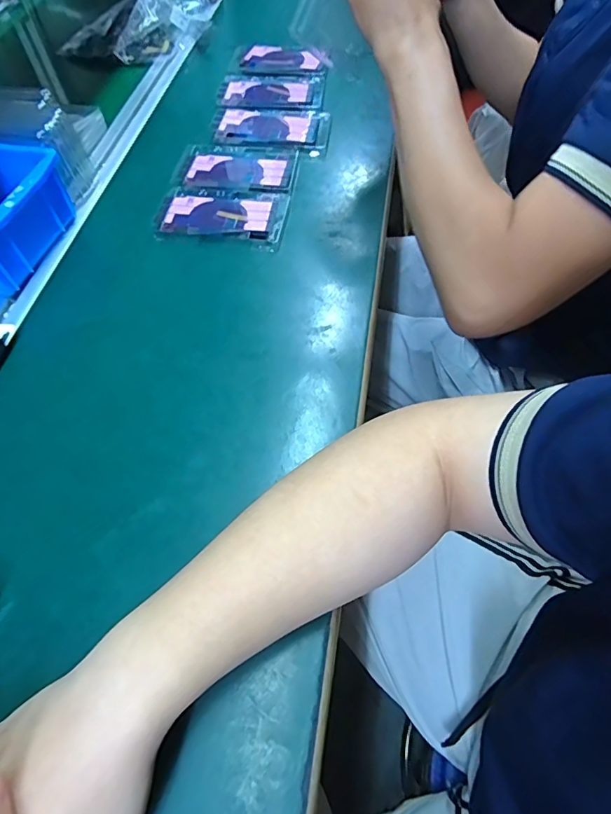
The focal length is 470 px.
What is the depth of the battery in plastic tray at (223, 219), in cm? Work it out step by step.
Endpoints: (164, 208), (284, 221)
Actual size ≈ 11.8 cm
Size in pixels = sqrt((284 - 164)^2 + (221 - 208)^2) = 121 px
Depth = focal length * actual size / size in pixels = 470 * 11.8 / 121 = 45.8 cm
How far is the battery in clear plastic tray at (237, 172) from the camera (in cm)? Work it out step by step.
Endpoints: (181, 166), (294, 171)
Actual size ≈ 12.0 cm
Size in pixels = sqrt((294 - 181)^2 + (171 - 166)^2) = 113 px
Depth = focal length * actual size / size in pixels = 470 * 12.0 / 113 = 49.9 cm
